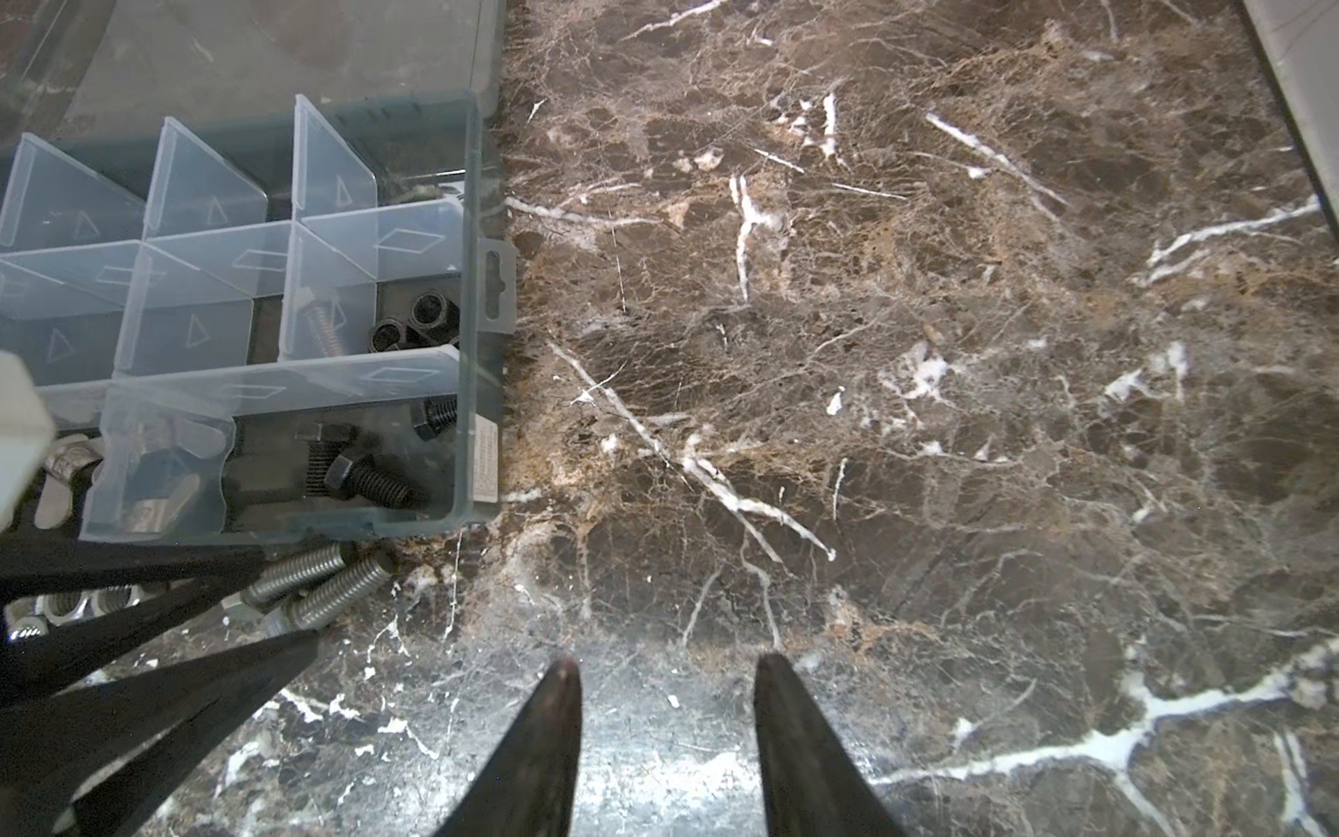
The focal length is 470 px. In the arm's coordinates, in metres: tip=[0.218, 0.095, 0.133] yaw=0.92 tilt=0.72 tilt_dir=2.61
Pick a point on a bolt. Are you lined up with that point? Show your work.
Bolt: at (304, 614)
Spot straight below the gripper: (693, 603)
Gap right in the picture ≈ -0.175 m
Gap up in the picture ≈ -0.003 m
Picture right, in the arm's axes = (cos(yaw), sin(yaw)) = (cos(0.92), sin(0.92)) = (0.606, 0.796)
Picture up, in the arm's axes = (-sin(yaw), cos(yaw)) = (-0.796, 0.606)
Move = gap right × picture right + gap up × picture up = -0.175 × (0.606, 0.796) + (-0.003) × (-0.796, 0.606) = (-0.104, -0.141) m
Target = tip + move = (0.218, 0.095) + (-0.104, -0.141) = (0.114, -0.046) m
Distance to move = √((-0.104)² + (-0.141)²) = 0.175 m
Lined up (within 0.02 m)? 0.175 ≥ 0.02, so no
